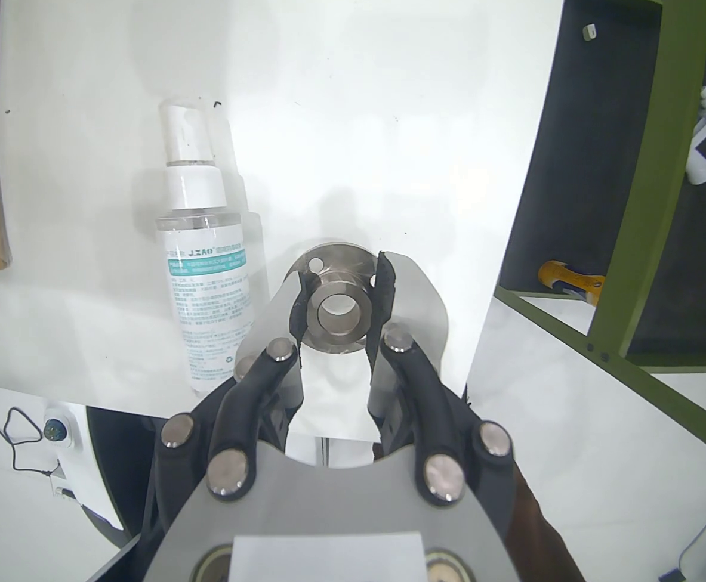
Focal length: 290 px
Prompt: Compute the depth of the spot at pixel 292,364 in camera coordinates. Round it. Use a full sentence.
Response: The z-distance from the camera to the spot at pixel 292,364 is 0.08 metres.

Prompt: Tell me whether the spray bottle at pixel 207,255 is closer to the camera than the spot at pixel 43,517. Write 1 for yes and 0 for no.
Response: 1

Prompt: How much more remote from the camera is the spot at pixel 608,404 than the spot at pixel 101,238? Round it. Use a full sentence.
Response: How much farther the spot at pixel 608,404 is than the spot at pixel 101,238 from the camera: 0.88 metres.

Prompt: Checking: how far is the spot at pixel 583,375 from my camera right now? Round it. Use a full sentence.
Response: The spot at pixel 583,375 appears at a camera distance of 1.00 metres.

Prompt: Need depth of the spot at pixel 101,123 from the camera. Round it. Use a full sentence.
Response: The estimated depth of the spot at pixel 101,123 from the camera is 0.14 metres.

